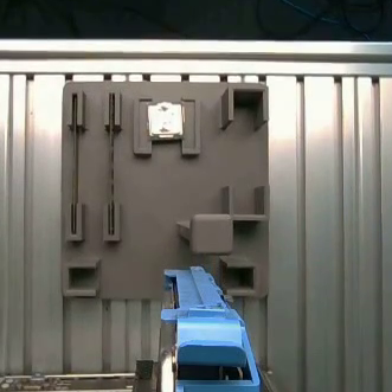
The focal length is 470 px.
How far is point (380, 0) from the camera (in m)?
1.341
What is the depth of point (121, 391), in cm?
41.8
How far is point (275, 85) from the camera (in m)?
0.486
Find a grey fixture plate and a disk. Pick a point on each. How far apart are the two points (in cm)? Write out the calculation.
Grey fixture plate: at (167, 190), depth ≈ 47.0 cm
Disk: at (207, 386), depth ≈ 11.2 cm
Gap in the image plane ≈ 5.6 cm
Depth gap = 47.0 − 11.2 = 35.8 cm
Total distance = √(gap in the image plane² + depth gap²) = √(5.6² + 35.8²) = 36.2 cm
